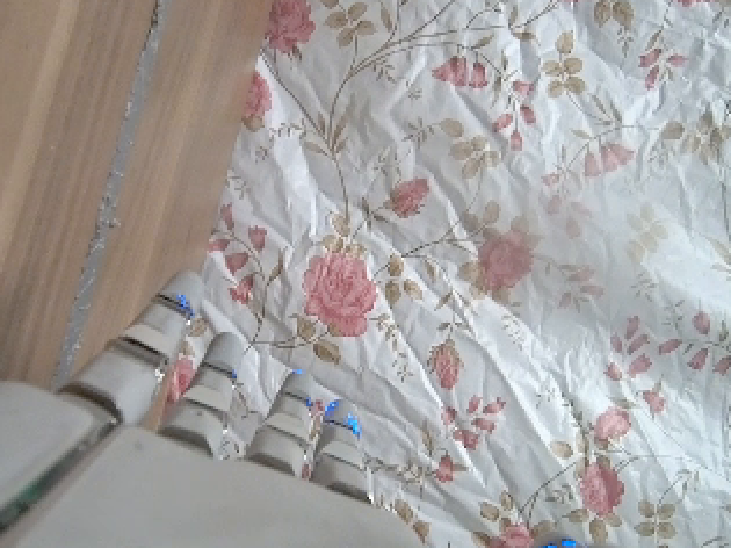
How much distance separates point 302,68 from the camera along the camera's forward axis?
0.563 metres

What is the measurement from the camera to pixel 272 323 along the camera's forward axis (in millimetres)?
522

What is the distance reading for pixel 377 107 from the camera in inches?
22.22

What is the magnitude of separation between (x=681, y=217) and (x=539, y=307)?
171 mm

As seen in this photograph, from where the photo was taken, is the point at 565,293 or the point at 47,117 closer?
the point at 47,117

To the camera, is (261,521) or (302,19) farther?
(302,19)

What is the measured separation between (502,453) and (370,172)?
0.986ft

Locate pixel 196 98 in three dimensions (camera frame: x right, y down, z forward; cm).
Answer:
(-12.2, -11.3, 37.3)

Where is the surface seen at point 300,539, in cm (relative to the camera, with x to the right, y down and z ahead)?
(-0.9, 3.4, 6.7)

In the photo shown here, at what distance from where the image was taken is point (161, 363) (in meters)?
0.131

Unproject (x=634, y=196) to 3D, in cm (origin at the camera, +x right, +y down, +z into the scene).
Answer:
(27.5, -7.0, 58.8)

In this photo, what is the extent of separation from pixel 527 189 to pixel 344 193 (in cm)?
18.9

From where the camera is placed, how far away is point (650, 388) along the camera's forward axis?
57.7 centimetres

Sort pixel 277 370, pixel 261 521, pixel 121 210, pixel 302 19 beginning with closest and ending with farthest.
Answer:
pixel 261 521
pixel 121 210
pixel 277 370
pixel 302 19

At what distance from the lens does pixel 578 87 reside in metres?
0.589

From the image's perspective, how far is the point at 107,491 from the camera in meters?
0.061

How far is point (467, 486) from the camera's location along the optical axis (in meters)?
0.525

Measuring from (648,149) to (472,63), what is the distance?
7.97 inches

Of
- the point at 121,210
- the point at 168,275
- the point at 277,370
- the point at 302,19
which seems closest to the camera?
the point at 121,210

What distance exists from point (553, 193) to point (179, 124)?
1.271 ft

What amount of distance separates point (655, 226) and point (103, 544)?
63.0cm

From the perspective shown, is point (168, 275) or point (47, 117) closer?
point (47, 117)

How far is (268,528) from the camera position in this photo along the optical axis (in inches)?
2.62
